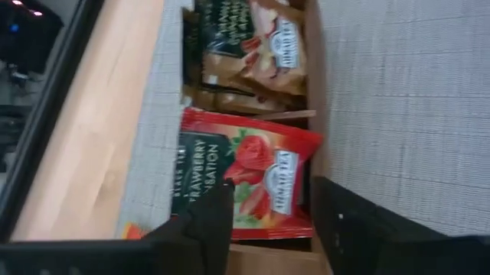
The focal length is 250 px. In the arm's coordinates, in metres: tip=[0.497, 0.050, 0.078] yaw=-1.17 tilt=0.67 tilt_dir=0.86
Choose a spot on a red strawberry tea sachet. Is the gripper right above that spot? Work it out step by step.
Red strawberry tea sachet: at (253, 179)
Spot straight below the gripper: (279, 185)
Offset right in the image ~ -0.012 m
Offset up in the image ~ 0.003 m
Image right, in the arm's axes = (cos(yaw), sin(yaw)) = (cos(-1.17), sin(-1.17)) = (0.390, -0.921)
Image up, in the arm's axes = (-sin(yaw), cos(yaw)) = (0.921, 0.390)
Move = offset right * image right + offset up * image up = -0.012 * (0.390, -0.921) + 0.003 * (0.921, 0.390) = (-0.002, 0.012) m
Target = tip + move = (0.497, 0.050) + (-0.002, 0.012) = (0.495, 0.062) m
Distance to move = sqrt((-0.002)**2 + 0.012**2) = 0.012 m
Lined up (within 0.02 m)? 0.012 < 0.02, so yes
